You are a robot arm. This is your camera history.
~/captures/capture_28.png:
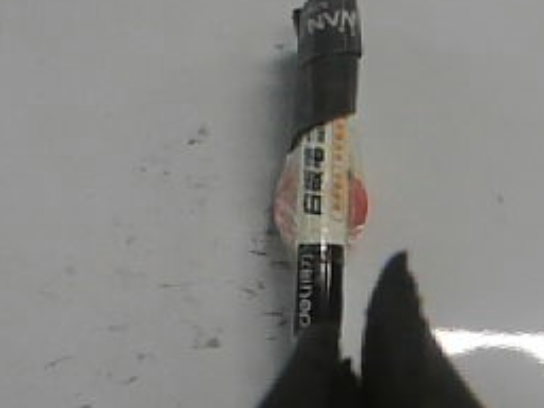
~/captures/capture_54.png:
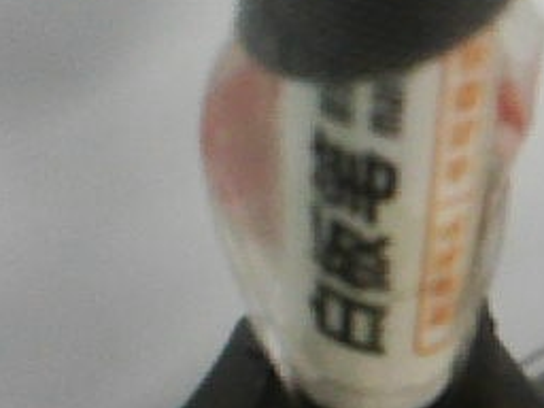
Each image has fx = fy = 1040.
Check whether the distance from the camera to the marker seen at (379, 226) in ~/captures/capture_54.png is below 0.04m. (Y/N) N
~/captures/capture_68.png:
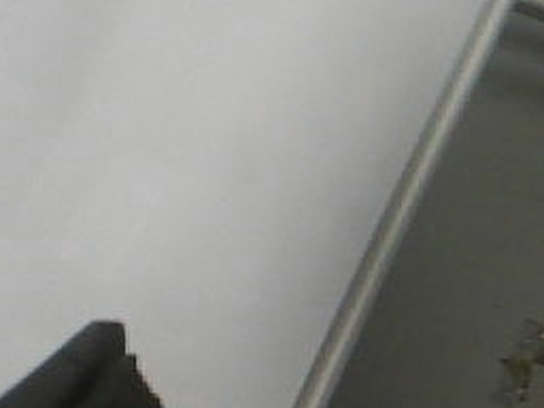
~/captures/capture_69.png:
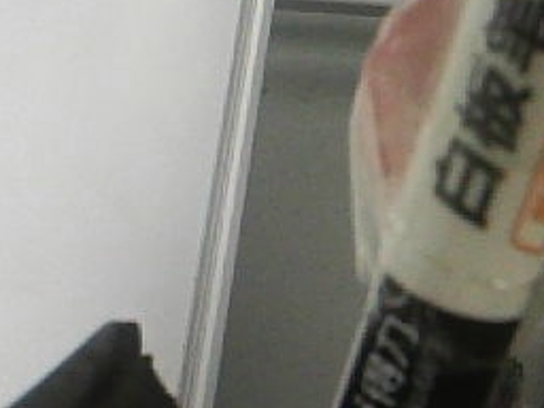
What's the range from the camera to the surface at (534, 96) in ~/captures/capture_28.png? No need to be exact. 0.35m
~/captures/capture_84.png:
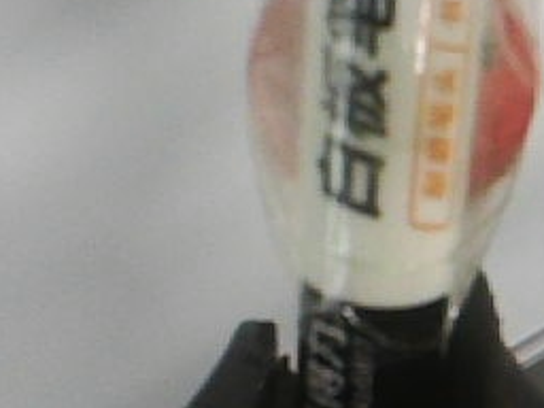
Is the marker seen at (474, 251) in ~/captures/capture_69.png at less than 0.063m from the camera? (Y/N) N
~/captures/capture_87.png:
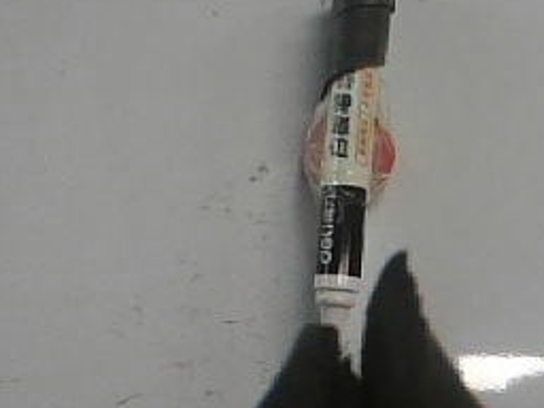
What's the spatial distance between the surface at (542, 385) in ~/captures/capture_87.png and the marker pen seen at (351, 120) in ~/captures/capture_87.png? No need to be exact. 0.10m
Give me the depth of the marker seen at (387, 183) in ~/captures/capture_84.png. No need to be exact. 0.09m
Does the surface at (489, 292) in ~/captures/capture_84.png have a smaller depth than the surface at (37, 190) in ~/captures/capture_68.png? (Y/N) Y
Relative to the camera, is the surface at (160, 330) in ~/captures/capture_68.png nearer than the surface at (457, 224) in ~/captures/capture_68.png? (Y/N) Y
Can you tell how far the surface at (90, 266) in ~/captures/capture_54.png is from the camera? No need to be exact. 0.24m
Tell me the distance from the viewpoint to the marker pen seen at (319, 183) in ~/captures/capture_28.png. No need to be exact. 0.30m
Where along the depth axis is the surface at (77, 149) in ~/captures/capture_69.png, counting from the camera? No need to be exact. 0.36m
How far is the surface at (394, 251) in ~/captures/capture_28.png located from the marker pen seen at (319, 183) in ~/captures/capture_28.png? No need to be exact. 0.05m
